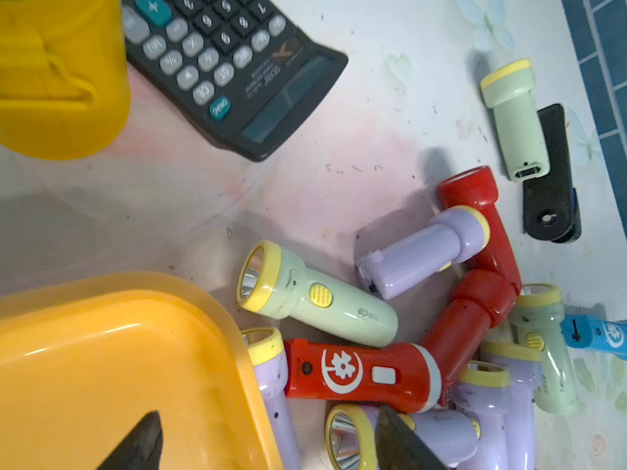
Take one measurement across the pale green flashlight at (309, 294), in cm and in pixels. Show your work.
Physical span ~ 12.2 cm
Endpoints: (241, 269), (397, 326)
Apparent span = sqrt((397 - 241)**2 + (326 - 269)**2) = 166 px
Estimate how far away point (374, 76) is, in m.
0.299
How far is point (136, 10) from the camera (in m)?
0.197
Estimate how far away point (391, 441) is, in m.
0.079
